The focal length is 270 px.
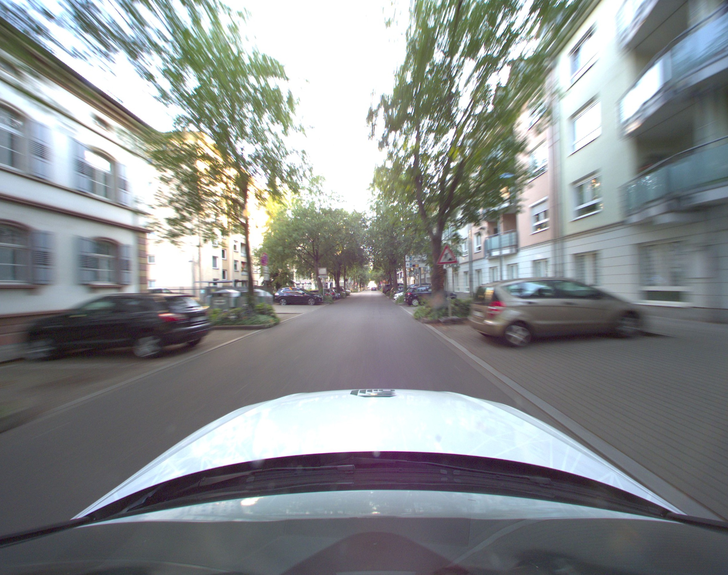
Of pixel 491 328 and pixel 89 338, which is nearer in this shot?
pixel 491 328

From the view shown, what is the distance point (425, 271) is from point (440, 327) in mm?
31657

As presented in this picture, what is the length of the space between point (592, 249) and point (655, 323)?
15.8ft

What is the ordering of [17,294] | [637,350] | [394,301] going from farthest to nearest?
[394,301]
[17,294]
[637,350]

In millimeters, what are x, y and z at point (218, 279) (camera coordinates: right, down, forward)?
(-19094, -824, 34651)

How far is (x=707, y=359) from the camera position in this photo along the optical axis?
4.28 m

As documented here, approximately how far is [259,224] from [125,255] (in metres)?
5.90

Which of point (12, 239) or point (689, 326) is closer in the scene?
point (689, 326)

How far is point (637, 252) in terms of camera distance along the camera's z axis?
911cm

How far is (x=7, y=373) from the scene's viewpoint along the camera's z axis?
18.6 ft

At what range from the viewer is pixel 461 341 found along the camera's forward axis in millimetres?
7240

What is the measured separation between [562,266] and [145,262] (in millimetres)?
19708

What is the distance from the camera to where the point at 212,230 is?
13811mm

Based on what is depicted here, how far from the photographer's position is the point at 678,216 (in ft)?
23.9

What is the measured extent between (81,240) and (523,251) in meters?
20.7

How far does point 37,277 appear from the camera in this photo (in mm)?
9060

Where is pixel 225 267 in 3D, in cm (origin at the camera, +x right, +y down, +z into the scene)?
(-1938, -242, 3691)

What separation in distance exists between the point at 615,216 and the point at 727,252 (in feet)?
11.4

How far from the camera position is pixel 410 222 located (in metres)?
11.8

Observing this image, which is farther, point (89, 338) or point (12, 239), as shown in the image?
point (12, 239)

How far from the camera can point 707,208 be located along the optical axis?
6946 mm

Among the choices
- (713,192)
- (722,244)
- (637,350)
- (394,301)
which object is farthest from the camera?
(394,301)

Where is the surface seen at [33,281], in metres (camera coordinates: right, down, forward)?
(-11.08, -0.14, 8.98)
